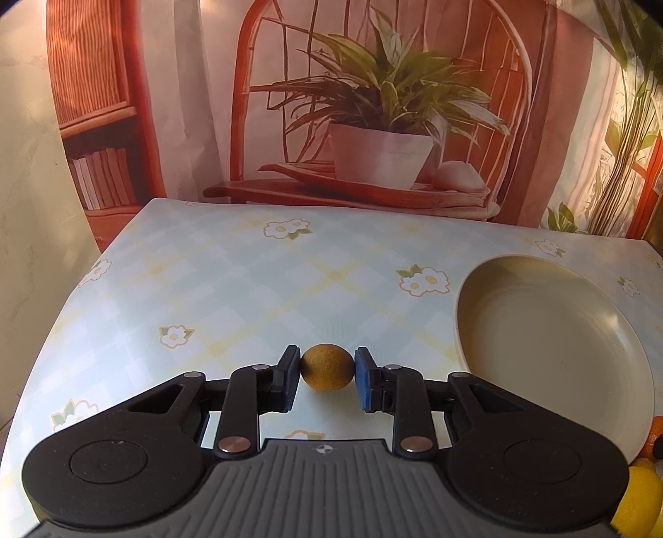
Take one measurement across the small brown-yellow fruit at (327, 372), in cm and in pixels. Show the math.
True span ≈ 2.4 cm
Edges: (327, 343), (327, 392)
Span in the image = 392 − 343 = 49 px
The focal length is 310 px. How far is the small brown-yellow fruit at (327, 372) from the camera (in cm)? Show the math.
Depth = focal length × true span ÷ span in the image = 310 × 2.4 ÷ 49 = 15.2 cm
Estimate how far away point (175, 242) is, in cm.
28.4
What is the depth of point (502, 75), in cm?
29.7
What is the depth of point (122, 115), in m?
0.329
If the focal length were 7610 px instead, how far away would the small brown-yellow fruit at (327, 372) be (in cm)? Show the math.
Depth = focal length × true span ÷ span in the image = 7610 × 2.4 ÷ 49 = 372.7 cm
